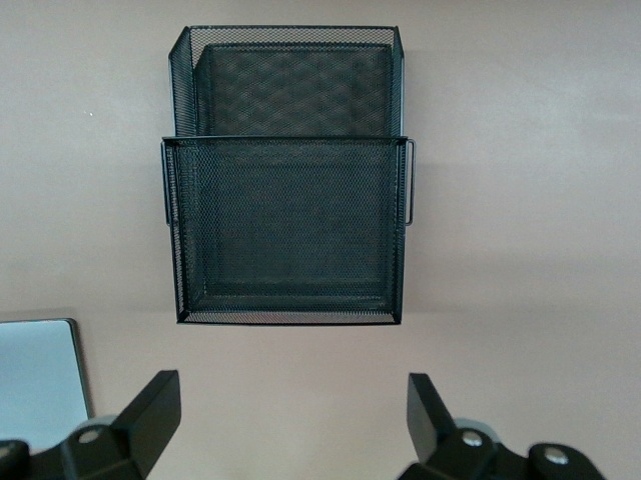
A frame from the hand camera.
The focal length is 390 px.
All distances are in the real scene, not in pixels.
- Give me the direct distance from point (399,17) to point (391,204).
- 0.256 meters
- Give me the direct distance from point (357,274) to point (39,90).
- 0.506 meters
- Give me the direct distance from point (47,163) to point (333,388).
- 0.532 meters
